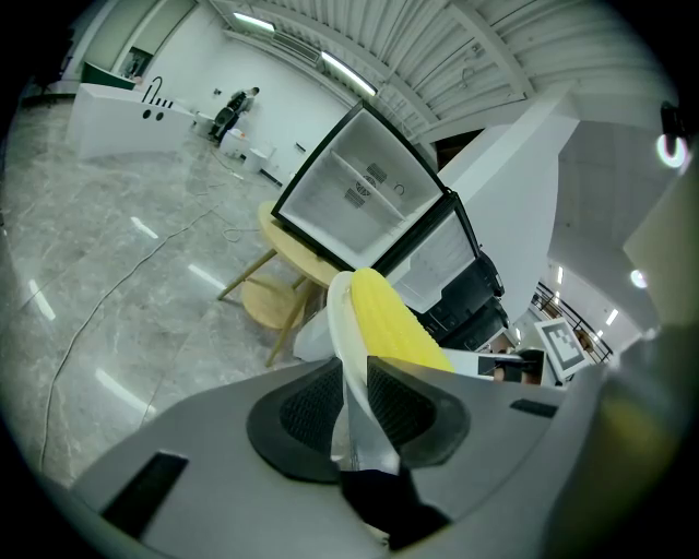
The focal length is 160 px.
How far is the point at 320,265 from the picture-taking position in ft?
1.82

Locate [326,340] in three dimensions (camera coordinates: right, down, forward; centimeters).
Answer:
(-15.0, 35.3, 91.0)

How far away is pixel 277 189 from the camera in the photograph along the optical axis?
3067 millimetres

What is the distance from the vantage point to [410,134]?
2.34 m

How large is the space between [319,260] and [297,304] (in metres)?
0.26

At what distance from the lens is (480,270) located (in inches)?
37.69

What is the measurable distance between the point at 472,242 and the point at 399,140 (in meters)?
0.51

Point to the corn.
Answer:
(392, 320)

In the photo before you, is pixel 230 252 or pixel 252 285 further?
pixel 230 252

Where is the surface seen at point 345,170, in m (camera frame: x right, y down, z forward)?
(-0.027, -0.454, 0.617)

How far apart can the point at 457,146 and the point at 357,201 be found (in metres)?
2.64

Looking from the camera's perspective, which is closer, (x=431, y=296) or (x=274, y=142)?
(x=431, y=296)

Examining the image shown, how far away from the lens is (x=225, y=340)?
74.4cm

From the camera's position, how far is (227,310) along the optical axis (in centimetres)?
86.4

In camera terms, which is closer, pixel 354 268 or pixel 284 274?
pixel 354 268

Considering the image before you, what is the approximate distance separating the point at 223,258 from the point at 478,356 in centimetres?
148.0

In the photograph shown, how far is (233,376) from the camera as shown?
651 mm

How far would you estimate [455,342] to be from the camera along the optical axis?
157.4cm
